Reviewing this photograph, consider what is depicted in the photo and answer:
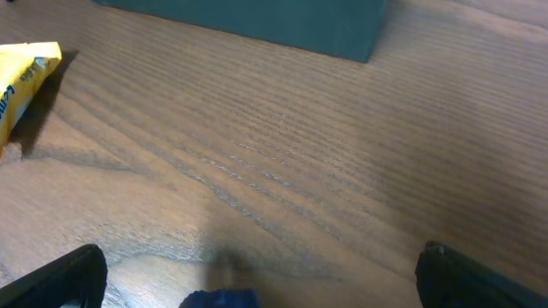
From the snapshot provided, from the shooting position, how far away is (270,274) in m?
0.14

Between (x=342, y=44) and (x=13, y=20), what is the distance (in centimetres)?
23.4

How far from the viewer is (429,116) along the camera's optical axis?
179 millimetres

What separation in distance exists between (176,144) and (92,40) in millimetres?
107

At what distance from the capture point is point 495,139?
171mm

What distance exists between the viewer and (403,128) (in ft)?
0.58

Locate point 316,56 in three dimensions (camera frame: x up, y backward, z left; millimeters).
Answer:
(60, -200, -26)

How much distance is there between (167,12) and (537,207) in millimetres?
233

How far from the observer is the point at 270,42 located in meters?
0.20

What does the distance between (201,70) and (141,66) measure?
4.0 cm

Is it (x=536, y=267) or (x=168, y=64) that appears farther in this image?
(x=168, y=64)

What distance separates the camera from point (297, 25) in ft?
0.59

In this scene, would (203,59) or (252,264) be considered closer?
(252,264)

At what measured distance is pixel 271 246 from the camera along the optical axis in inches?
5.84

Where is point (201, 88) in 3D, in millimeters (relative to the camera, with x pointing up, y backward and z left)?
(39, -190, 43)

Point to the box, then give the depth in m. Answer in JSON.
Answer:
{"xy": [241, 8], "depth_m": 0.183}

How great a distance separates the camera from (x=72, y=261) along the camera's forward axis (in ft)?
0.26

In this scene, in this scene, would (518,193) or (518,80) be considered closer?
(518,193)
